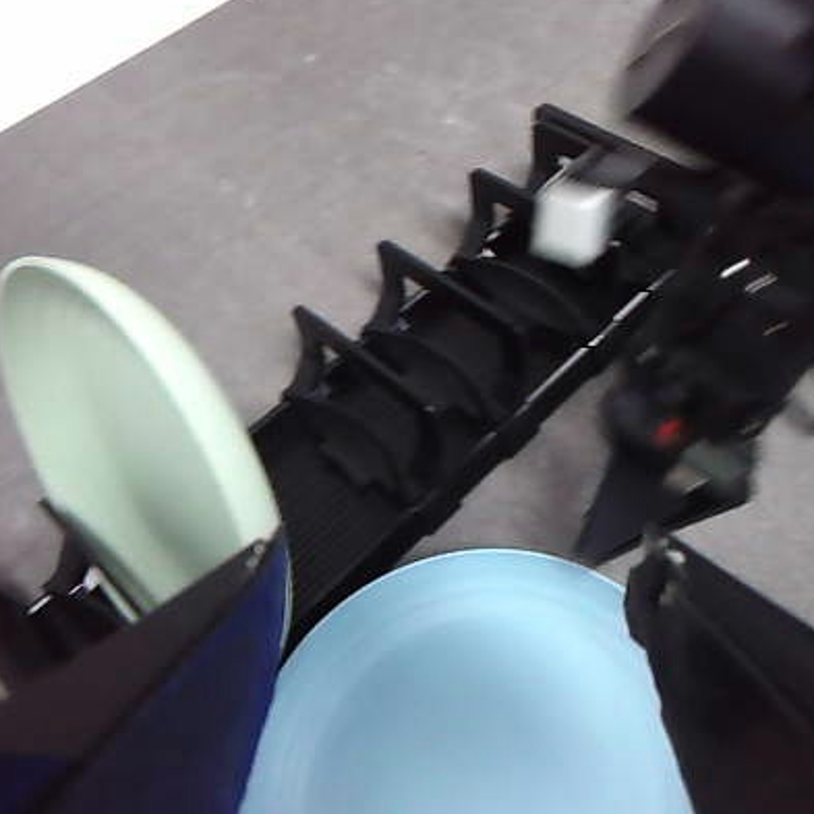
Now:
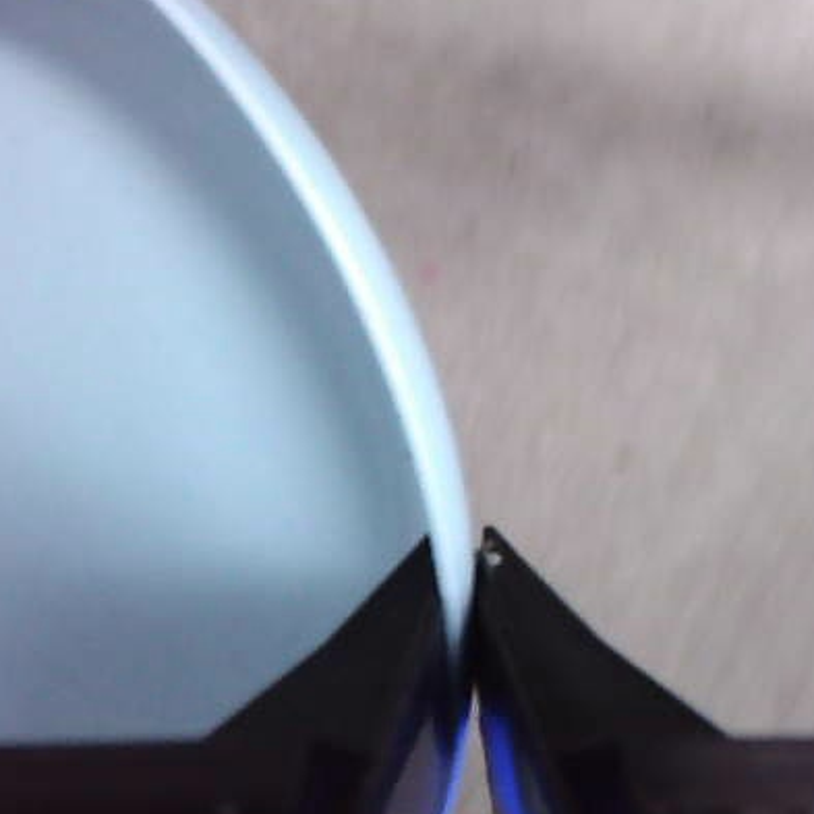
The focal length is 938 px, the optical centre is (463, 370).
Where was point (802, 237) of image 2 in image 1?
out of view
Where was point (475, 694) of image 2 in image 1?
on the gripper
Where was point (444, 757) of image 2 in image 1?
on the gripper
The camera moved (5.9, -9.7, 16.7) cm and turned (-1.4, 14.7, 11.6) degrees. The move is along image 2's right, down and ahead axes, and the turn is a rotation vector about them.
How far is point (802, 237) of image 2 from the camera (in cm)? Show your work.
Same point in image 1: out of view, so can't triangulate
Depth ~ 45.4 cm
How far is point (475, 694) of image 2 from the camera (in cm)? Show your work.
Same point in image 1: it moves with the camera, so can't triangulate
Depth ~ 11.7 cm
